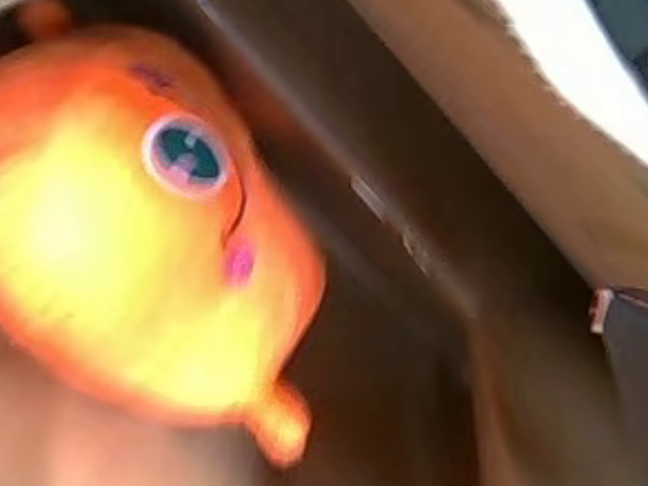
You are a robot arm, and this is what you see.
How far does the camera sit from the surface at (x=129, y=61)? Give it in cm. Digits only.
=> 19.2
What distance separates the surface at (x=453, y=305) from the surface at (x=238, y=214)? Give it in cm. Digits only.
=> 9.1
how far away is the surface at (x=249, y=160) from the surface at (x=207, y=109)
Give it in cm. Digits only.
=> 1.6
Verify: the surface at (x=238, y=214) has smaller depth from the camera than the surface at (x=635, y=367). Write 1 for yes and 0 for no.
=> 0
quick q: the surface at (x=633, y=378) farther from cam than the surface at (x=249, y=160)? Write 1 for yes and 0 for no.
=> 0
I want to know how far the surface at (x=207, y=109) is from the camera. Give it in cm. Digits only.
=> 20.4
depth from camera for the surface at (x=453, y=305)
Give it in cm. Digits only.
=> 26.1
